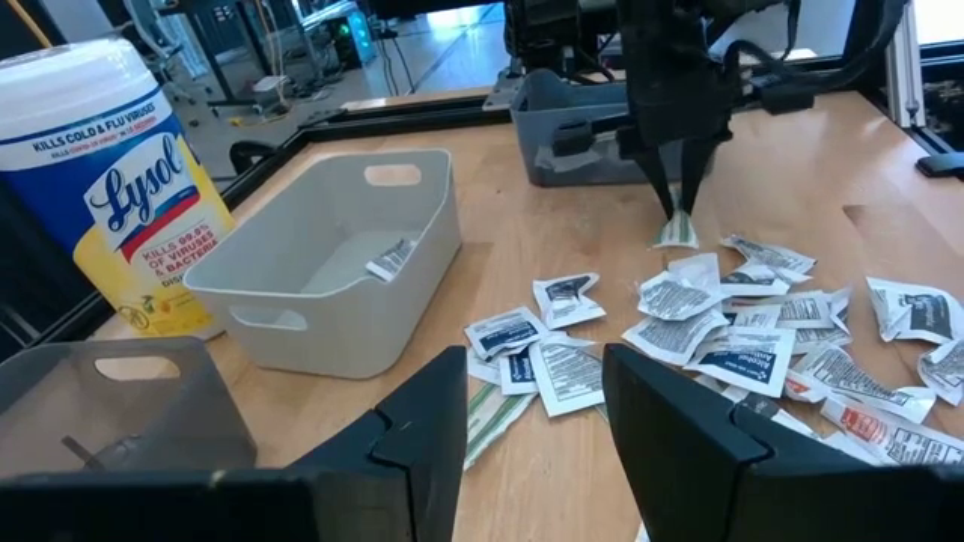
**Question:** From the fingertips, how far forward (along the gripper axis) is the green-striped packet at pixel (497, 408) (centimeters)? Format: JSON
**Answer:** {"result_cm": 14.3}

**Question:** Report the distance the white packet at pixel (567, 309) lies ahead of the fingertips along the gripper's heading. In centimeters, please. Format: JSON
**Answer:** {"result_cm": 20.9}

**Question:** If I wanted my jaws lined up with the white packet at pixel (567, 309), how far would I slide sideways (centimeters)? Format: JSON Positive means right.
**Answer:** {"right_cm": 4.4}

